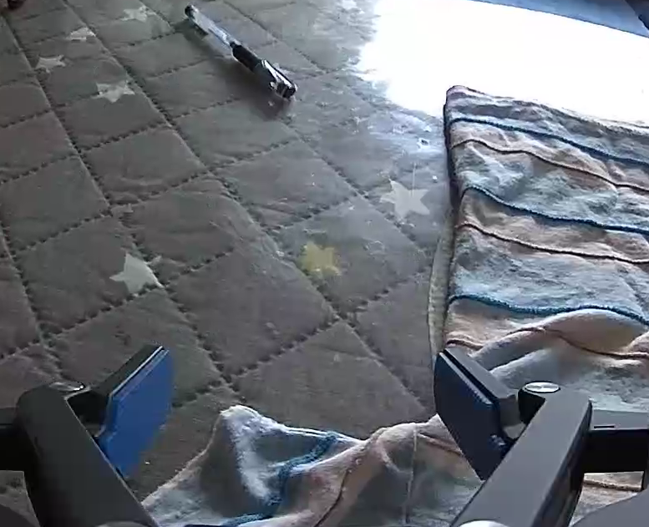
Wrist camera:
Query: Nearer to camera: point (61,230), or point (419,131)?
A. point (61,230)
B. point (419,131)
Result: A. point (61,230)
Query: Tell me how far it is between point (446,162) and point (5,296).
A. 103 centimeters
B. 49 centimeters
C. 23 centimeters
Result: C. 23 centimeters
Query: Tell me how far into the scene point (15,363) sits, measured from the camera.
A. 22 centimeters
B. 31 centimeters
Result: A. 22 centimeters
